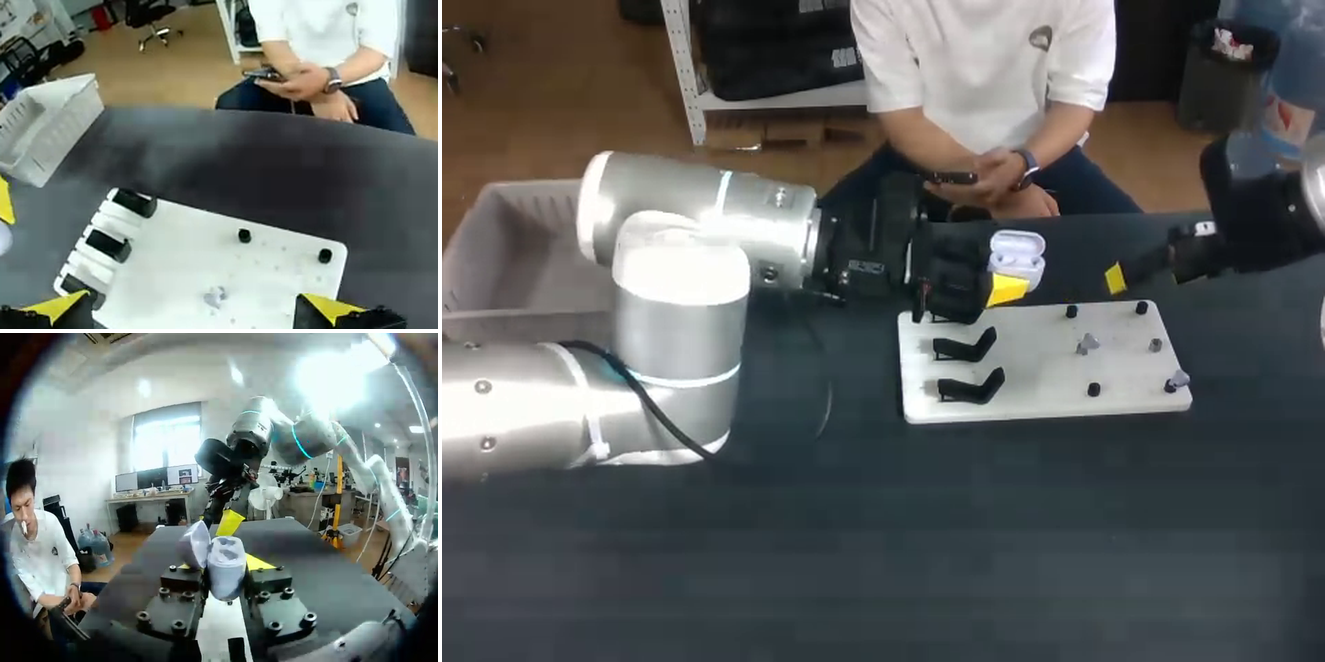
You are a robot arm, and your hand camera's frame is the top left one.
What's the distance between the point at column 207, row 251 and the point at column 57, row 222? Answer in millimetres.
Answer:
245 mm.
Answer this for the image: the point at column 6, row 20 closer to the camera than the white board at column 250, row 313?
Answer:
No.
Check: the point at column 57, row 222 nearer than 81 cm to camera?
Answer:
Yes.
